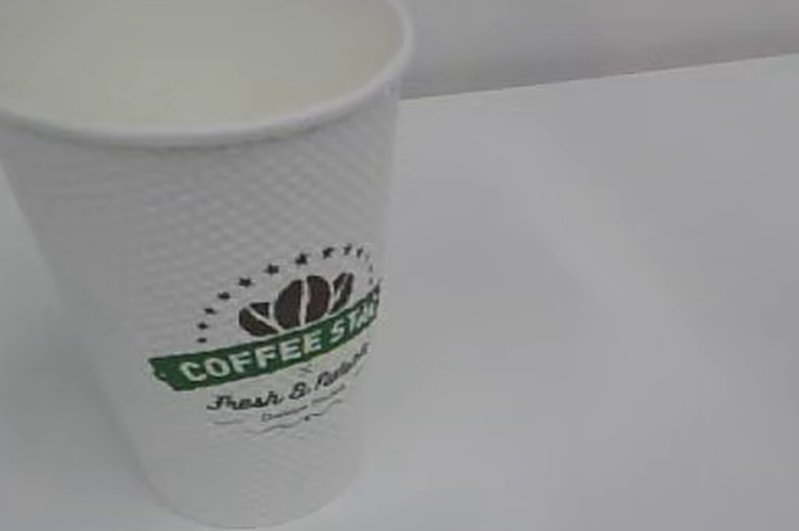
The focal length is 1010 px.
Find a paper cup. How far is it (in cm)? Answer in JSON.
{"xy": [190, 105], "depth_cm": 24.3}
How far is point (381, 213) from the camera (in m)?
0.214
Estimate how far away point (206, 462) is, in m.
0.235
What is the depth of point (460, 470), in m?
0.275
